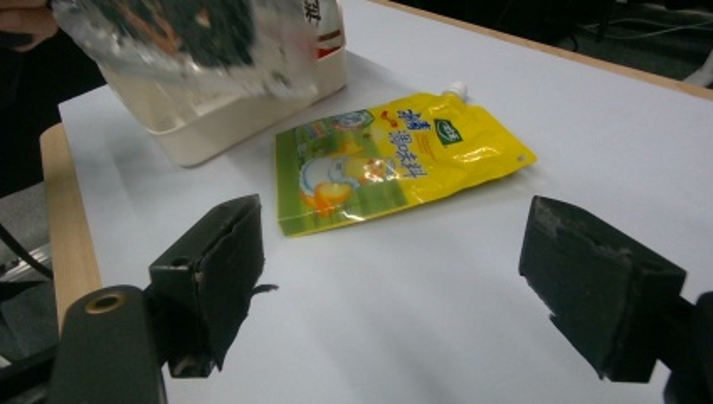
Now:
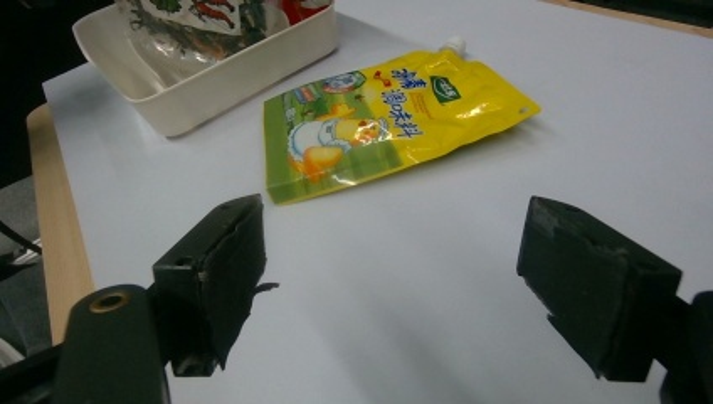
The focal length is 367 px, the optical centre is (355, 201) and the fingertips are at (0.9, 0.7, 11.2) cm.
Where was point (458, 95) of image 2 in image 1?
[460, 138]
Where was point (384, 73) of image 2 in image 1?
[390, 113]
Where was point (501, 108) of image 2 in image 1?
[501, 154]
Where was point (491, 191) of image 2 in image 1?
[491, 232]
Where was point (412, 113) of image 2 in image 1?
[417, 154]
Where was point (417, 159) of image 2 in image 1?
[422, 198]
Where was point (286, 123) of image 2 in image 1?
[298, 158]
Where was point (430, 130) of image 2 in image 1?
[434, 171]
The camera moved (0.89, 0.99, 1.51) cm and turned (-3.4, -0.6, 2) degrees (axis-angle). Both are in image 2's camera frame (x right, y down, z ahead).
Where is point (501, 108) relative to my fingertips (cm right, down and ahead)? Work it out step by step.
Same point in image 1: (501, 154)
Lens distortion: small
Without the rotation = (501, 154) rotated by (3.4, 0.6, -2) degrees = (505, 126)
Shift in y = 126 - 108 = 18 px
Pixels from centre = 126 - 201 = -75 px
Depth = (focal length * move down - pixels from centre * move ahead) / shift = (367 * 0.99 - (-75) * 1.51) / 18 = (363.33 - (-113.25)) / 18 = 476.58 / 18 = 26.5 cm
Right of the camera = (x - centre x) * depth / focal length = (501 - 355) * 26.5 / 367 = 10.5 cm
Down from the camera = (y - centre y) * depth / focal length = (108 - 201) * 26.5 / 367 = -6.7 cm
From the fingertips = (right, down, depth) - fingertips = (10.5, -6.7, 26.5) - (0.9, 0.7, 11.2) = (9.6, -7.4, 15.3) cm
If I closed now, would that point be between the fingertips? no
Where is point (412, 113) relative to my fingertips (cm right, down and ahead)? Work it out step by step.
Same point in image 1: (417, 154)
Lens distortion: small
Without the rotation = (417, 154) rotated by (3.4, 0.6, -2) degrees = (419, 129)
Shift in y = 129 - 113 = 16 px
Pixels from centre = 129 - 201 = -72 px
Depth = (focal length * move down - pixels from centre * move ahead) / shift = (367 * 0.99 - (-72) * 1.51) / 16 = (363.33 - (-108.72)) / 16 = 472.05 / 16 = 29.5 cm
Right of the camera = (x - centre x) * depth / focal length = (412 - 355) * 29.5 / 367 = 4.6 cm
Down from the camera = (y - centre y) * depth / focal length = (113 - 201) * 29.5 / 367 = -7.1 cm
From the fingertips = (right, down, depth) - fingertips = (4.6, -7.1, 29.5) - (0.9, 0.7, 11.2) = (3.7, -7.8, 18.3) cm
If I closed now, would that point be between the fingertips? no
